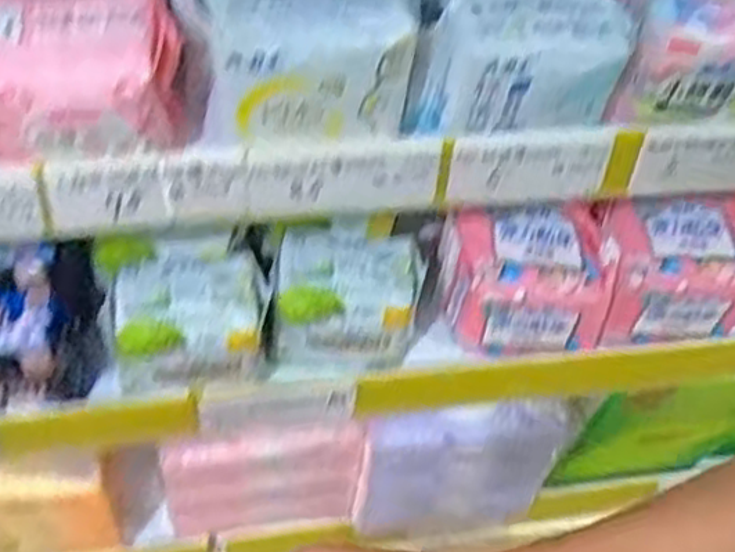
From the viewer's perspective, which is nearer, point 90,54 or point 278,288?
point 90,54

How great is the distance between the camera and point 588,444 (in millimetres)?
885

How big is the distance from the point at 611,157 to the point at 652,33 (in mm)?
67

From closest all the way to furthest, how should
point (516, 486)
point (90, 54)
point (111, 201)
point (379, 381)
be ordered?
1. point (90, 54)
2. point (111, 201)
3. point (379, 381)
4. point (516, 486)

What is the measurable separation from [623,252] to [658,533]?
365 mm

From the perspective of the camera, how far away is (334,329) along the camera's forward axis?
2.121 feet

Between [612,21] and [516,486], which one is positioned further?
[516,486]

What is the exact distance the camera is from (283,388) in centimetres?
67.3

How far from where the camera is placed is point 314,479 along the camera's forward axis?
84.6cm

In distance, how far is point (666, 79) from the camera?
0.49 metres

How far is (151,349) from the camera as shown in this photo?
60.8 centimetres

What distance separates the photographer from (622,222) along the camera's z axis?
0.69m

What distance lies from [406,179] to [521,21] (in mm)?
95

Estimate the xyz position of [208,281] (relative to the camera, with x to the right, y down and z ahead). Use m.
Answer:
(-0.105, 0.004, 0.627)

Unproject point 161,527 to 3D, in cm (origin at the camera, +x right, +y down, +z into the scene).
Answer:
(-19.2, 23.4, 88.6)

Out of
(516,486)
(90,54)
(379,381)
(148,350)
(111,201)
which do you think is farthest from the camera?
(516,486)

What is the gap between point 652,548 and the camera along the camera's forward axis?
338mm

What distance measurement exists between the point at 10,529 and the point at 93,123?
1.670 ft

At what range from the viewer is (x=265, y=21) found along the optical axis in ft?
1.39

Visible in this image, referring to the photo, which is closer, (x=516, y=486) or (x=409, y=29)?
(x=409, y=29)

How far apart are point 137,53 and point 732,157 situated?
1.055 ft

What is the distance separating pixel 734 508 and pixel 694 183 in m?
0.23

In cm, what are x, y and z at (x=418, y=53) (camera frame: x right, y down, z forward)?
(2.4, -10.6, 44.8)
